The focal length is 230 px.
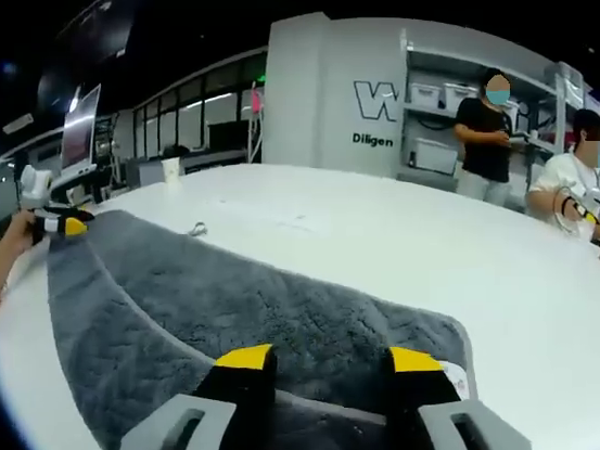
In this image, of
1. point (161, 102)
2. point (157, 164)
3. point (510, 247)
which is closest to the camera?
point (510, 247)

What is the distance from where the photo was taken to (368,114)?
2.274m

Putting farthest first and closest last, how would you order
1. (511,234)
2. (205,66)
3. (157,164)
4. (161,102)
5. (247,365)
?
1. (161,102)
2. (205,66)
3. (157,164)
4. (511,234)
5. (247,365)

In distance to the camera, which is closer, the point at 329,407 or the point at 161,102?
the point at 329,407

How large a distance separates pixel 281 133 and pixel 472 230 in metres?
2.554

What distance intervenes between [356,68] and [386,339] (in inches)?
110.46

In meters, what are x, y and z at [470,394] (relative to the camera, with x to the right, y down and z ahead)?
(0.110, 0.110, 0.088)

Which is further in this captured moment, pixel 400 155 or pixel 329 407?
pixel 400 155

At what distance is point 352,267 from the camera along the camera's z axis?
248mm

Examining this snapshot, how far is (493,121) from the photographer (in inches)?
35.70

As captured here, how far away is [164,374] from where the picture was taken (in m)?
0.108

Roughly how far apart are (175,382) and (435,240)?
1.234ft

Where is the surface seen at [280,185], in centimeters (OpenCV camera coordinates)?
(-5.5, -11.0, 63.8)

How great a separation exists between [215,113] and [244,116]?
730mm

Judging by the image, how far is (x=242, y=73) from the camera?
10.572ft

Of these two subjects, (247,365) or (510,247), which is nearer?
(247,365)

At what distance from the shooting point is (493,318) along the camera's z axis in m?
0.151

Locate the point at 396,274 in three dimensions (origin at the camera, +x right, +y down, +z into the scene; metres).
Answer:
(0.106, 0.054, 0.232)

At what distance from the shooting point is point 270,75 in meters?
2.419

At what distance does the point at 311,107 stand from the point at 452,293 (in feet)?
8.468

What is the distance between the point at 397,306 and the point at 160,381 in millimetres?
199

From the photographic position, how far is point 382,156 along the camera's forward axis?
234.6 centimetres

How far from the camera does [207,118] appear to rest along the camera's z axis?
150.68 inches
